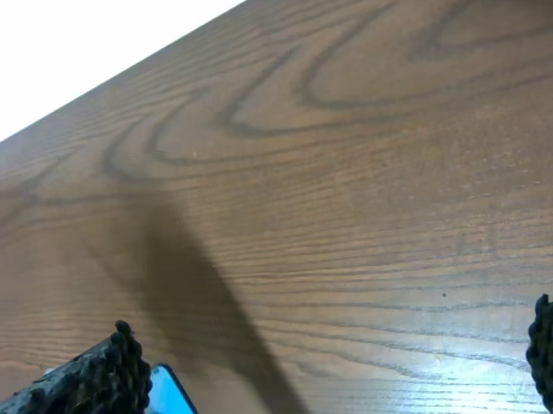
Question: Advance the TCP 27cm along its approach direction: would it remain short of the phone?
Answer: Nope.

Question: In the wrist camera image, what side-to-side and up-down translation aligns the tool tip with the phone?
Answer: Left 12.0cm, then down 19.8cm.

